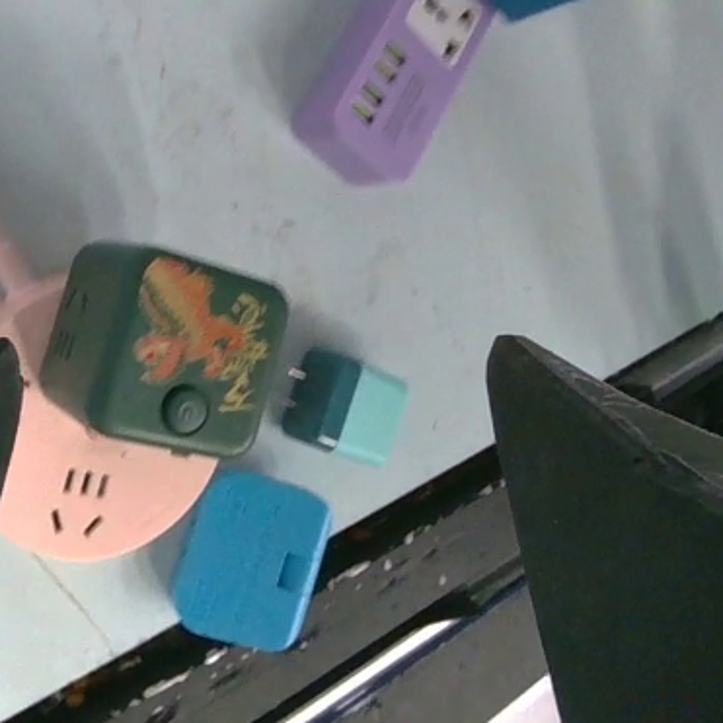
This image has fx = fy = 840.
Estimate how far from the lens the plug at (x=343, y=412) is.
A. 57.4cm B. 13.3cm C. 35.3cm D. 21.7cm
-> C. 35.3cm
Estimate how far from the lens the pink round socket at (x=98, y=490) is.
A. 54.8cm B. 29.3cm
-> B. 29.3cm
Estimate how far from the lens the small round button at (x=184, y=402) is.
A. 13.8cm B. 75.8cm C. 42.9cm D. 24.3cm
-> D. 24.3cm
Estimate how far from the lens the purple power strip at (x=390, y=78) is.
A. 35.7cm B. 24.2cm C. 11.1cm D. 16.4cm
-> A. 35.7cm
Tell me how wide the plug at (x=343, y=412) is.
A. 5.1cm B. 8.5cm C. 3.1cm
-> A. 5.1cm
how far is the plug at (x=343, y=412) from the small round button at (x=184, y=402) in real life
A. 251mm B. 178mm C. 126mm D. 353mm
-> C. 126mm
